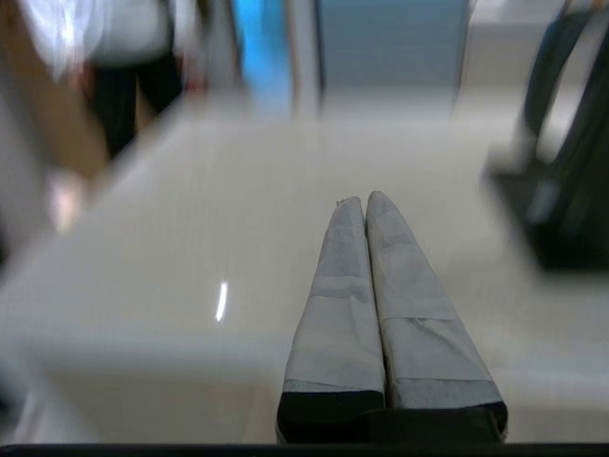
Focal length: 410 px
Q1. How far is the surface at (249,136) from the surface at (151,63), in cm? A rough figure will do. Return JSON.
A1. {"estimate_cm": 117}

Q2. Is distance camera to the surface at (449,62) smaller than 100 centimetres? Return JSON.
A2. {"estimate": false}

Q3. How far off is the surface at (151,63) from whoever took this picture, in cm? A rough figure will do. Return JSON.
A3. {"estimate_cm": 162}

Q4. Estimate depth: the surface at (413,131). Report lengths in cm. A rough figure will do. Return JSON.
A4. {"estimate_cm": 66}

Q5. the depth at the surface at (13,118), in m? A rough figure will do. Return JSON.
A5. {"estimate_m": 1.60}

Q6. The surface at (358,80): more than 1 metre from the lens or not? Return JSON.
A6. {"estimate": true}

